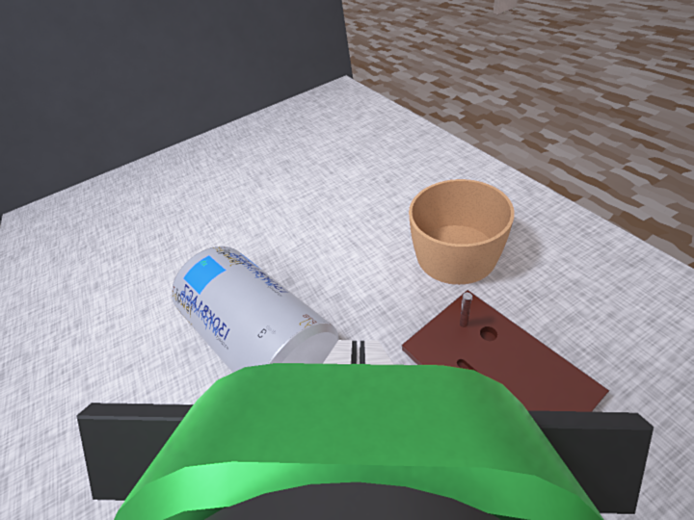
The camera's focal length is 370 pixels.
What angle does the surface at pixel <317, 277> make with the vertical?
90 deg
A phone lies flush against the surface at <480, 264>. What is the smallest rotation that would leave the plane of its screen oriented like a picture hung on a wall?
6 deg
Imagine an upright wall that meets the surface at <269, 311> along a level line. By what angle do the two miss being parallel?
79 deg
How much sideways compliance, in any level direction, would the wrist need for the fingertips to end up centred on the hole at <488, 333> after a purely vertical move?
10 cm
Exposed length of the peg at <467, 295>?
3 cm
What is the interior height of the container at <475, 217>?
5 cm
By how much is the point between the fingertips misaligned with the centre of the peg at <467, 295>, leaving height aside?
10 cm
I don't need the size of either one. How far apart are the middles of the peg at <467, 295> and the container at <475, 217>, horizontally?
8 cm
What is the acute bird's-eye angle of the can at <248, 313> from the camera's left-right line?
44 deg
